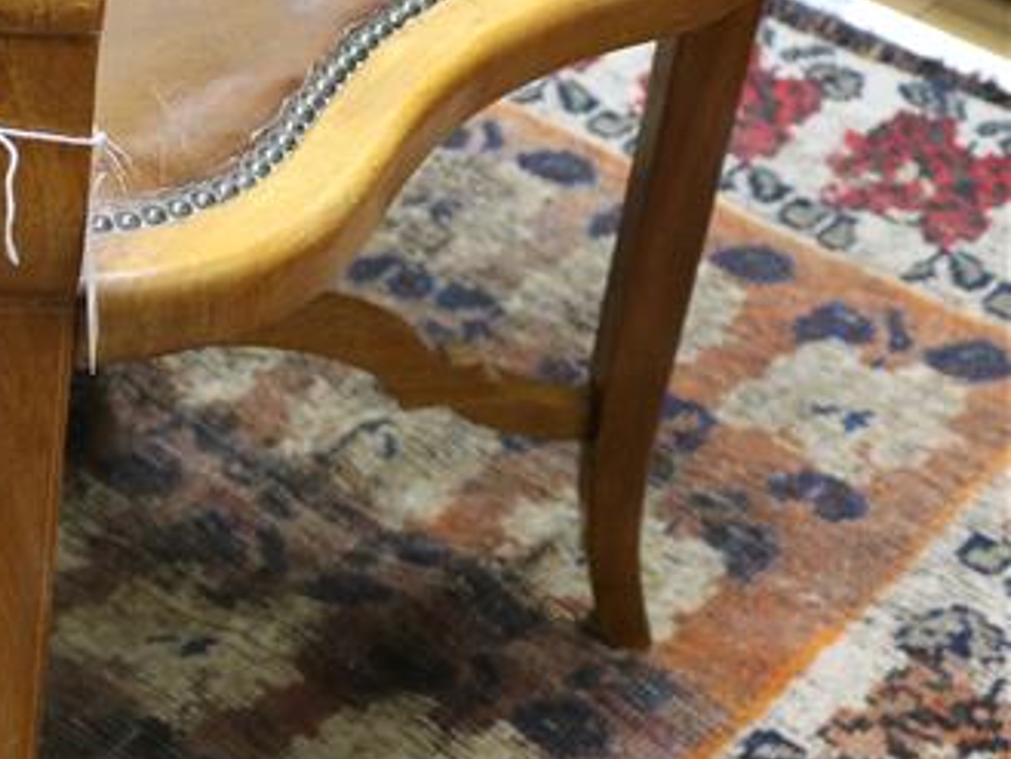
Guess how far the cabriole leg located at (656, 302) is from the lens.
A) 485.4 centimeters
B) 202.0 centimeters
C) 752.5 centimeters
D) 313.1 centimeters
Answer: B
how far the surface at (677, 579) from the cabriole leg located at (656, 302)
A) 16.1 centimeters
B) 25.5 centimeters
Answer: B
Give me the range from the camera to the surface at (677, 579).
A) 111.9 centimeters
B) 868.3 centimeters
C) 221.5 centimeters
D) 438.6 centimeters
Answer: C
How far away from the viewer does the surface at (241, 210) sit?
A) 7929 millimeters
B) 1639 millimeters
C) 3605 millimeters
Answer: B
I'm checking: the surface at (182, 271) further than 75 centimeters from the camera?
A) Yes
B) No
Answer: A
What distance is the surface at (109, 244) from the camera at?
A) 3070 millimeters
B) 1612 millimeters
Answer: B
